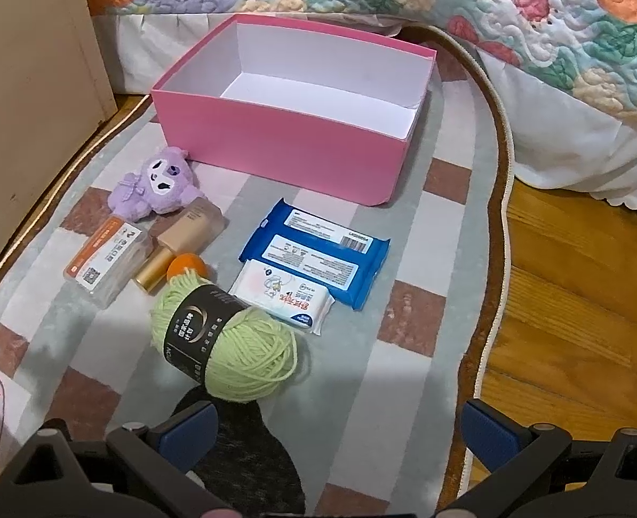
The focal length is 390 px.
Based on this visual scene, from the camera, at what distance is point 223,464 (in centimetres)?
28.4

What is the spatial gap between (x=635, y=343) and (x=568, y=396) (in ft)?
0.484

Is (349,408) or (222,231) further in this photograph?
(222,231)

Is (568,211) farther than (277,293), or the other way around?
(568,211)

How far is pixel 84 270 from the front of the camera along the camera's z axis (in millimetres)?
342

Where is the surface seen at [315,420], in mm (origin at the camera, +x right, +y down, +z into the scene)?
(-4, 132, 309)

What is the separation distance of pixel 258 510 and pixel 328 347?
0.153 meters

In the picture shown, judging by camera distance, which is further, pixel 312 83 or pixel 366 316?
pixel 312 83

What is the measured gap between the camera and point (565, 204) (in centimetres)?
48.1

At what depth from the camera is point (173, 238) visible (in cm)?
36.5

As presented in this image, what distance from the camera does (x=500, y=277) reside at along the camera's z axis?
399 mm

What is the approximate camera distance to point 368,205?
1.422 ft

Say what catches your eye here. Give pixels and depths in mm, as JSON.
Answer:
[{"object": "orange sponge", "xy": [185, 267], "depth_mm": 339}, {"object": "green yarn ball", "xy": [225, 343], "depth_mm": 269}, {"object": "checkered rug", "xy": [397, 373], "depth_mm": 336}, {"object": "small white wipes pack", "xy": [284, 300], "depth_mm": 346}]

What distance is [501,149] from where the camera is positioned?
0.463 m

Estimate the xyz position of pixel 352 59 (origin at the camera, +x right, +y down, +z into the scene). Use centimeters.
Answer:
(4.2, -27.2, 49.1)

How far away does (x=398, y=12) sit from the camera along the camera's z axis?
451mm

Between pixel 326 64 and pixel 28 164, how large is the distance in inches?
16.45

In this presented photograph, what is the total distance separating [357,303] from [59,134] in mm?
452
